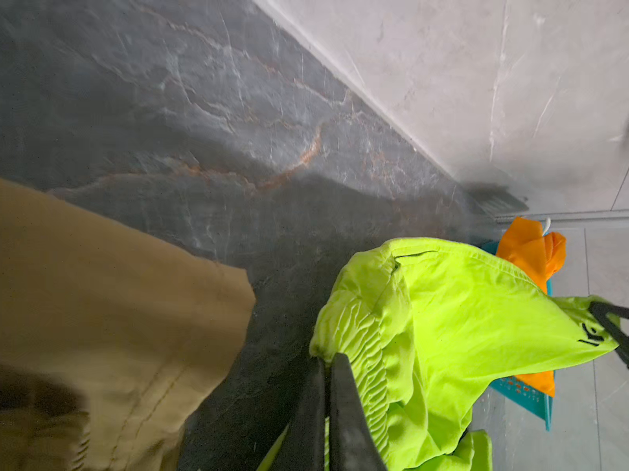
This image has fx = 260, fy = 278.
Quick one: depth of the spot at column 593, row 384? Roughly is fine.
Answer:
Approximately 24 inches.
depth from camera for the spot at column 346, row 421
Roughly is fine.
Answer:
It's about 3 inches away.
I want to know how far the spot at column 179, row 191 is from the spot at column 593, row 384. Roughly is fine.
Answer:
Around 38 inches, point to point.
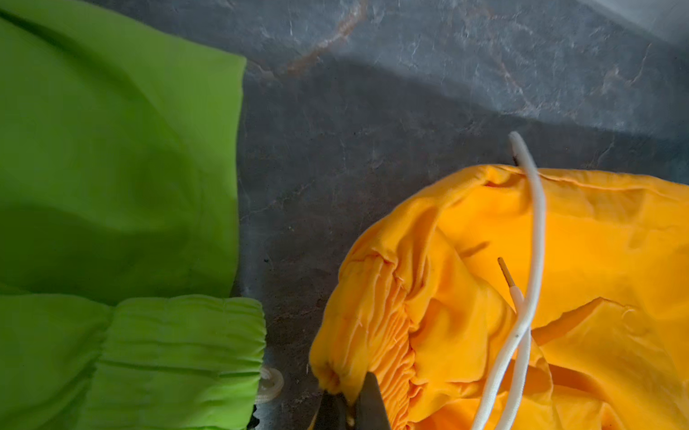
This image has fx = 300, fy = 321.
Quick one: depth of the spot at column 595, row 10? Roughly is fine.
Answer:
Approximately 11 inches.
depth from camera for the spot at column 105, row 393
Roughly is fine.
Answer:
It's about 3 inches away.
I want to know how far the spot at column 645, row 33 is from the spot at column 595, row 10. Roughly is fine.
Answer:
Around 4 inches, point to point.
